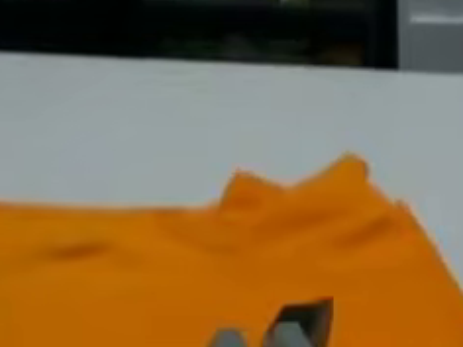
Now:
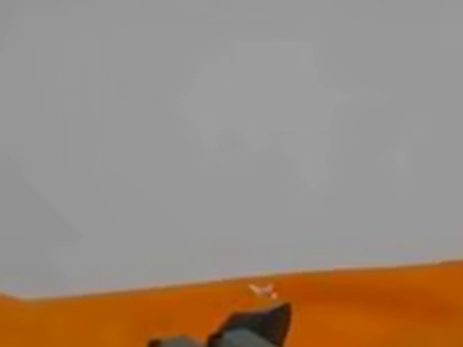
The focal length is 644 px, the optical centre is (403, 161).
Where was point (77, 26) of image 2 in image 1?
[51, 132]
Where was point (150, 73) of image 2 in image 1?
[119, 171]
